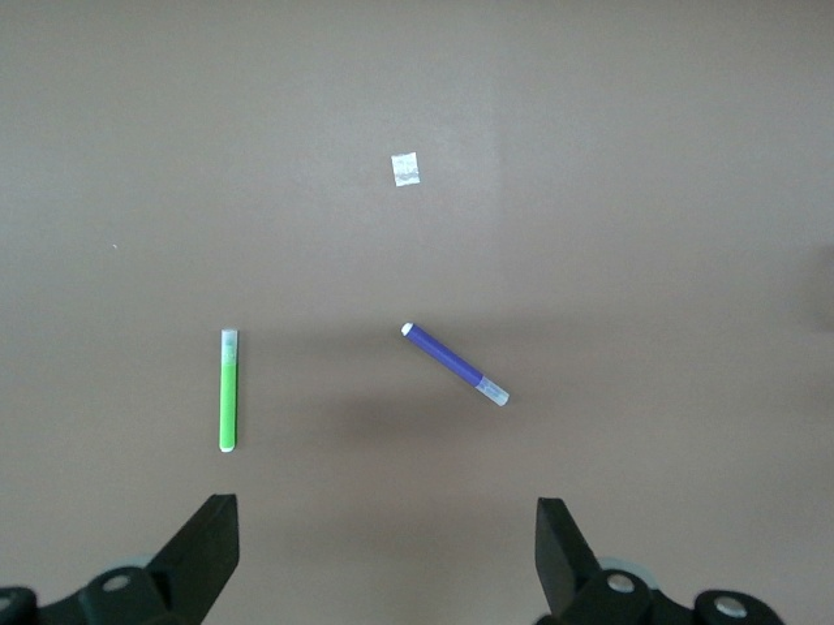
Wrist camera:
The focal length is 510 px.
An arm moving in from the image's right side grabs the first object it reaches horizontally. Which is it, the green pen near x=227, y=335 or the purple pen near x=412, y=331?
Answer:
the purple pen
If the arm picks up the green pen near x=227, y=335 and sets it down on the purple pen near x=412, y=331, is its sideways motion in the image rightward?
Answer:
yes
